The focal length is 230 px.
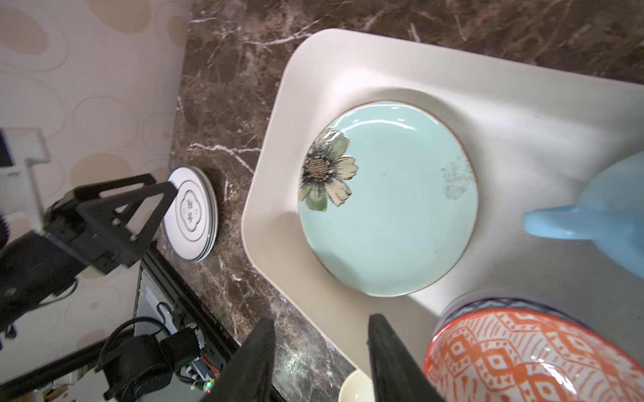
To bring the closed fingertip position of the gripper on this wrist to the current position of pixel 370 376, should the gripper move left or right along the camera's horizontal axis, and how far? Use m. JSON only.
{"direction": "right", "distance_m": 0.045}

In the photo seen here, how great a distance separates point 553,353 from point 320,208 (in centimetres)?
23.7

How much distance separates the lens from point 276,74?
347 mm

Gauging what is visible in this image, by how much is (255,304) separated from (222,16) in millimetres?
489

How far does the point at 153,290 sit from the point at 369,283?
2.003 feet

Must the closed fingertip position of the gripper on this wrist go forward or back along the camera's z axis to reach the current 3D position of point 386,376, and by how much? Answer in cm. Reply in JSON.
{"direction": "back", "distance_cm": 2.3}

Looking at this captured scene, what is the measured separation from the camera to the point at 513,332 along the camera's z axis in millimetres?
175

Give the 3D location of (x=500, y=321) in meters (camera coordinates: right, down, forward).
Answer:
(0.141, 0.090, 0.177)

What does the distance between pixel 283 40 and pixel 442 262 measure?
351 mm

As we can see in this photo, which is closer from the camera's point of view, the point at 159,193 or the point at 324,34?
the point at 324,34

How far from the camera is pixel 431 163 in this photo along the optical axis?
0.766 ft

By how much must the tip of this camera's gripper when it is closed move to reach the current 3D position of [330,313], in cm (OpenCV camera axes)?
(1.1, 7.1, 16.3)

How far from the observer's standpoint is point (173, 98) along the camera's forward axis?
0.554 m

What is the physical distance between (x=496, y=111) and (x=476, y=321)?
173 millimetres

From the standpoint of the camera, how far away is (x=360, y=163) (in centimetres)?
27.2

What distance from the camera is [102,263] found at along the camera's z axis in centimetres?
22.2

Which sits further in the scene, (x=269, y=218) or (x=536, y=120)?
(x=269, y=218)

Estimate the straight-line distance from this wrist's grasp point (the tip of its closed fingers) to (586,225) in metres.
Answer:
0.140

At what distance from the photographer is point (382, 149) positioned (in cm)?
25.8

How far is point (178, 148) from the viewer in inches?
20.13

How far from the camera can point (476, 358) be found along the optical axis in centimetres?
18.9

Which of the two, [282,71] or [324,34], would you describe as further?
[282,71]

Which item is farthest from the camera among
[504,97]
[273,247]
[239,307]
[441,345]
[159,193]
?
[239,307]

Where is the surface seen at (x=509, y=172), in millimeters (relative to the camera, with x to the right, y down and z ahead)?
(169, -22, 202)

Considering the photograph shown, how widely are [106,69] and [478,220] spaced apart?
26.50 inches

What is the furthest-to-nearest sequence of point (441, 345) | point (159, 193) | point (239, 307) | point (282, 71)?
point (239, 307)
point (282, 71)
point (159, 193)
point (441, 345)

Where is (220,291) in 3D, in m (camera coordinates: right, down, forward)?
(-0.202, 0.173, 0.449)
